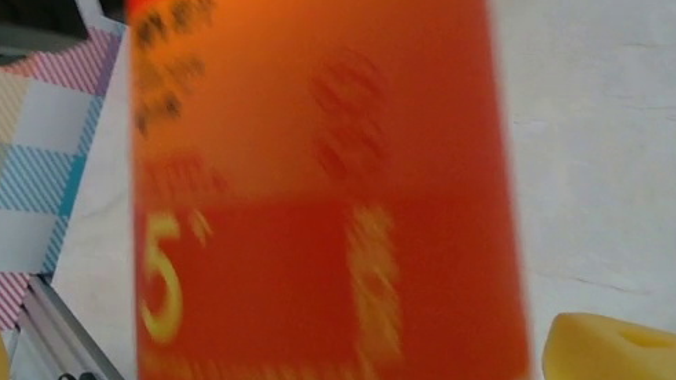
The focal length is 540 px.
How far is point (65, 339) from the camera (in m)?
0.625
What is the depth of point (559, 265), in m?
0.274
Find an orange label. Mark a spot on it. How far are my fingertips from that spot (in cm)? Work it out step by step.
Where the fingertips would meet: at (273, 344), depth: about 9.3 cm
Orange label: at (328, 266), depth: about 5.8 cm
Forward = object depth - fingertip depth = 5.8 - 9.3 = -3.5 cm
Right of the fingertips: about 0.5 cm
Down from the fingertips: about -2.2 cm
Total distance = sqrt(forward^2 + right^2 + down^2) = sqrt((-3.5)^2 + 0.5^2 + (-2.2)^2) = 4.2 cm
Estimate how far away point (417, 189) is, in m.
0.060
